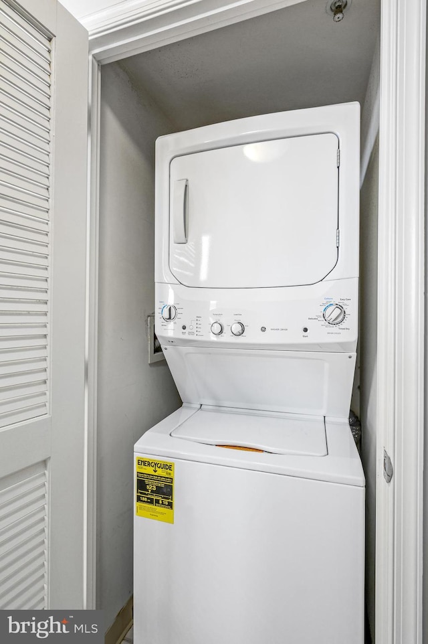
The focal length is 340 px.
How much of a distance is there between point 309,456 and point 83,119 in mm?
1261

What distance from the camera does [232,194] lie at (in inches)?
49.5

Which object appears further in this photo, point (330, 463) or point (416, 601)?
point (330, 463)

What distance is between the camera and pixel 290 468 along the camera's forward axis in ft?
3.28

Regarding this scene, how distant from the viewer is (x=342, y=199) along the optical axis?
44.4 inches

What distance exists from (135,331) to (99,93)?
940 millimetres

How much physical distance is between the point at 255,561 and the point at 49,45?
159cm

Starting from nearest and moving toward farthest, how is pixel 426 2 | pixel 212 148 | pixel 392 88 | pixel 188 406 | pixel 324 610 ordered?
pixel 426 2
pixel 392 88
pixel 324 610
pixel 212 148
pixel 188 406

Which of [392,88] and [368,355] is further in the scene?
[368,355]

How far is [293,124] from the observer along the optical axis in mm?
1166

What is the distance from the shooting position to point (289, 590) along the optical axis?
0.99 m

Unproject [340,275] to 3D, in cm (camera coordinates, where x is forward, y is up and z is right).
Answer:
(113, 15, 42)

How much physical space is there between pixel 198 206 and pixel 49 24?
656 millimetres

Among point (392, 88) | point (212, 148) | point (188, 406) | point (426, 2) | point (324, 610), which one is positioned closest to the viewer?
point (426, 2)

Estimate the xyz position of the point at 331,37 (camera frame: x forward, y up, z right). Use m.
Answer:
(1.27, 1.07, 0.44)

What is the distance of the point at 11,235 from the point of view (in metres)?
0.84

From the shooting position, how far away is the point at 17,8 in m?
0.83

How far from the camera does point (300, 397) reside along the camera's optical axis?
134 centimetres

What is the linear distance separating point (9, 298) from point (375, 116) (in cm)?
139

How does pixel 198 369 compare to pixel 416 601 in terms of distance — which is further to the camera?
pixel 198 369

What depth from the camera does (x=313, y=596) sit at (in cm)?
97

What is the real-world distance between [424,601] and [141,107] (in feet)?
6.46

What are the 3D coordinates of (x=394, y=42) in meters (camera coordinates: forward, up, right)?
(0.79, 0.65, 0.42)
